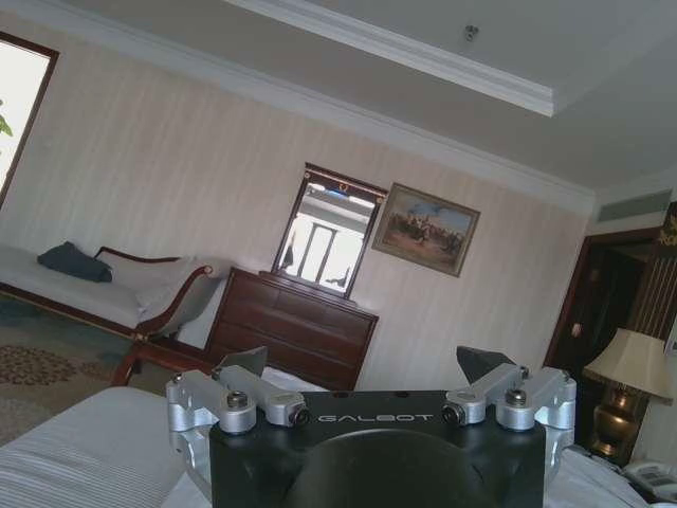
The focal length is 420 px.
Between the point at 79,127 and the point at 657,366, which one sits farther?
the point at 79,127

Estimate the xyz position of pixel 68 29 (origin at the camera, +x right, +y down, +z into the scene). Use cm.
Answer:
(-223.4, -188.4, 343.7)

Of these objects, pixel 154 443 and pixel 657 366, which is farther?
pixel 657 366

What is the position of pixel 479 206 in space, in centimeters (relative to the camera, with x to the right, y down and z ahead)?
(118.9, -42.5, 351.7)

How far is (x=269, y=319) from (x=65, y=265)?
5.132 ft

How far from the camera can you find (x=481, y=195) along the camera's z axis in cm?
351.9

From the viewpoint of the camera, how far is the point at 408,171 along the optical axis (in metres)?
3.509

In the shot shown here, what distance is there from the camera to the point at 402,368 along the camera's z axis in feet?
11.361

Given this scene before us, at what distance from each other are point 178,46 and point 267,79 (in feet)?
2.539

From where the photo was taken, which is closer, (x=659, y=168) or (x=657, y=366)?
(x=657, y=366)

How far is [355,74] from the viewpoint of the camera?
290.5 cm

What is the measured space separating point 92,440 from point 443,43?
254.2cm

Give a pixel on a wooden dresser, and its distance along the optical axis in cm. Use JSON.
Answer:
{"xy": [290, 327], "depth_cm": 299.8}

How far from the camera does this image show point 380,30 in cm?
250.4

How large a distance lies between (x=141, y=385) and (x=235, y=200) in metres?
1.581

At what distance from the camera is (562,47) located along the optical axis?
2.142 meters

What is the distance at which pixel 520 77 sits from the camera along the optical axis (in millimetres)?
2516

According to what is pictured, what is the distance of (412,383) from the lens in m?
3.455
